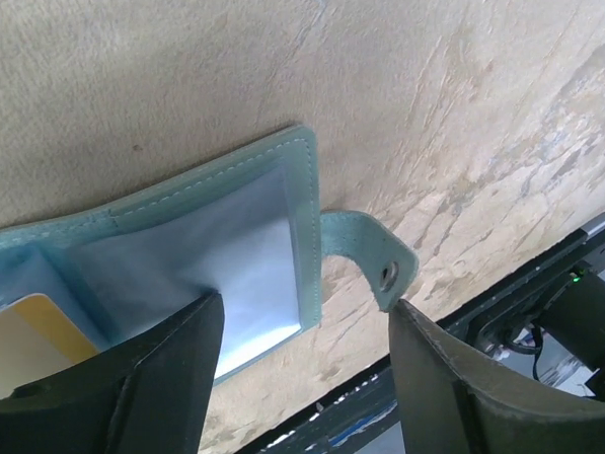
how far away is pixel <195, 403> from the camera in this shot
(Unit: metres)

roughly 0.115 m

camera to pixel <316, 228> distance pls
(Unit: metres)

roughly 0.153 m

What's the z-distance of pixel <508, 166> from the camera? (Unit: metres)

roughly 0.208 m

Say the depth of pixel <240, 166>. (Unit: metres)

roughly 0.120 m

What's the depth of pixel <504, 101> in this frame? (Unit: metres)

roughly 0.173 m

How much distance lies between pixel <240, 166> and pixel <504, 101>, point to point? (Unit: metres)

roughly 0.118 m

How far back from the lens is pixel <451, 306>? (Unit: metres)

roughly 0.290 m

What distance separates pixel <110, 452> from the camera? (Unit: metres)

roughly 0.070 m

